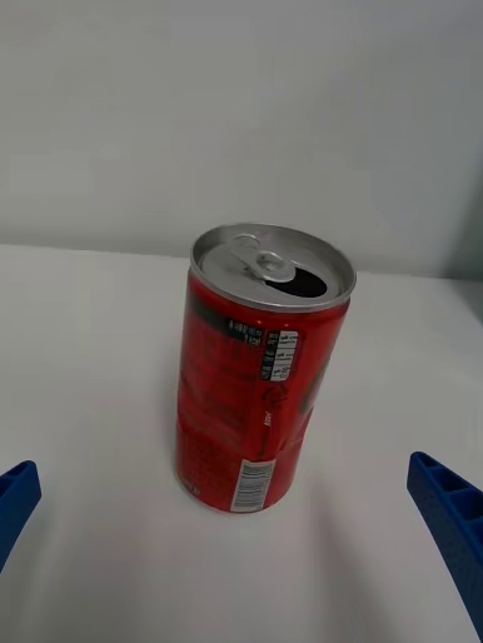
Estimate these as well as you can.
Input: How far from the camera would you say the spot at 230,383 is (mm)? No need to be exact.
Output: 150 millimeters.
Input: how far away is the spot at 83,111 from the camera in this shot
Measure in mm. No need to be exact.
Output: 309 millimeters.
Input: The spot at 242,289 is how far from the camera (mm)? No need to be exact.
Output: 139 millimeters.
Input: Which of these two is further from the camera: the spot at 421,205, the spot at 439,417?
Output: The spot at 421,205.
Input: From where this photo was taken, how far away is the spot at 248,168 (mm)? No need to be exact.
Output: 336 millimeters.
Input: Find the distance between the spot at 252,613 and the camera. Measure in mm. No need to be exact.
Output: 158 millimeters.
